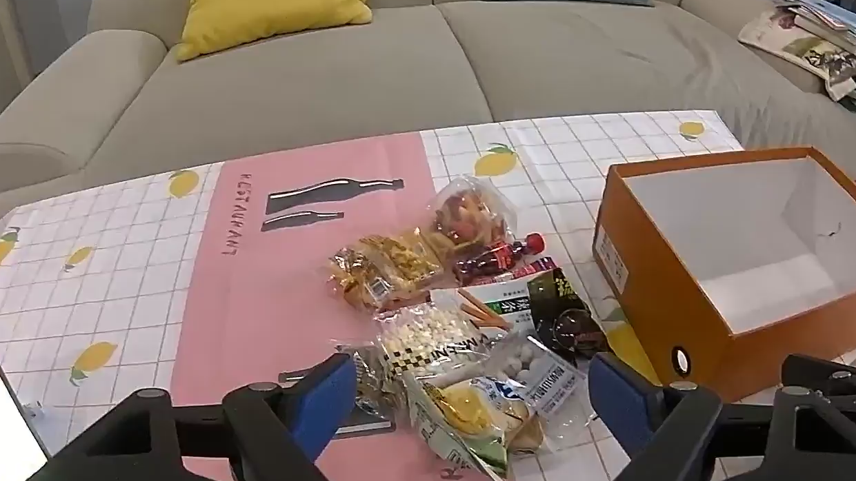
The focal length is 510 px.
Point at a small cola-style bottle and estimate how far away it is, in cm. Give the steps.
Pixel: (486, 263)
Edge pixels: (455, 276), (544, 239)
Span in pixels = √((544 − 455)² + (276 − 239)²) = 96 px
True span ≈ 10.3 cm
Depth = focal length × true span ÷ span in pixels = 510 × 10.3 ÷ 96 = 54.7 cm
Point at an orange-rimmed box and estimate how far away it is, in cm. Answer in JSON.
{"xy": [739, 260], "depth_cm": 53.6}
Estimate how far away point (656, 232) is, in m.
0.406
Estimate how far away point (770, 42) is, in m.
1.067
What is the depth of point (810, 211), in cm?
54.2
